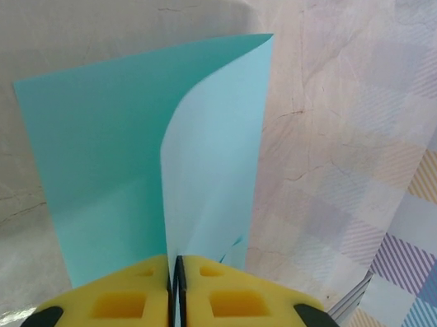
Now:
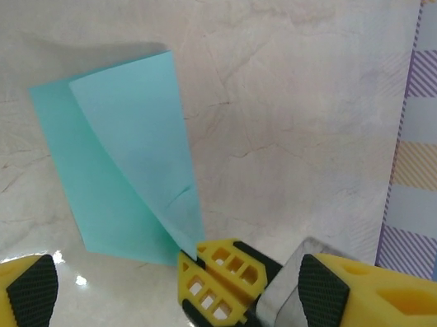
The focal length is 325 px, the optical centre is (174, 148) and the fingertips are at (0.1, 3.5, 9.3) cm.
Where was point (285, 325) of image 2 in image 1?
out of view
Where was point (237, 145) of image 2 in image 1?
[295, 166]
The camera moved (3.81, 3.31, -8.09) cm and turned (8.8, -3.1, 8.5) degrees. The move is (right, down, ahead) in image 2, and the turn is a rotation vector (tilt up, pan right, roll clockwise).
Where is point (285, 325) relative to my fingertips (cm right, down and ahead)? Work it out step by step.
Match in image 1: out of view, so can't triangulate
Estimated depth ≈ 11.9 cm
Right of the camera = (x − centre x) × depth ÷ focal length = (285 − 174) × 11.9 ÷ 325 = 4.1 cm
Down from the camera = (y − centre y) × depth ÷ focal length = (325 − 148) × 11.9 ÷ 325 = 6.5 cm
From the fingertips = (right, down, depth) − fingertips = (4.1, 6.5, 11.9) − (0.1, 3.5, 9.3) = (4.0, 3.0, 2.6) cm
Would the fingertips close on that exact spot? no
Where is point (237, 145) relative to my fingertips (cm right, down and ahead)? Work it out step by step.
Match in image 1: (295, 166)
Lens distortion: small
Without the rotation = (295, 166) rotated by (-8.8, 3.1, -8.5) degrees = (323, 197)
Disparity in x = 323 − 237 = 86 px
Pixels from centre = 323 − 174 = 149 px
Depth = (focal length × move right − pixels from centre × move ahead) ÷ disparity = (325 × 3.81 − 149 × (-8.09)) ÷ 86 = (1238.25 − (-1205.41)) ÷ 86 = 2443.66 ÷ 86 = 28.4 cm
Right of the camera = (x − centre x) × depth ÷ focal length = (237 − 174) × 28.4 ÷ 325 = 5.5 cm
Down from the camera = (y − centre y) × depth ÷ focal length = (145 − 148) × 28.4 ÷ 325 = -0.3 cm
From the fingertips = (right, down, depth) − fingertips = (5.5, -0.3, 28.4) − (0.1, 3.5, 9.3) = (5.4, -3.8, 19.1) cm
Would the fingertips close on that exact spot? no
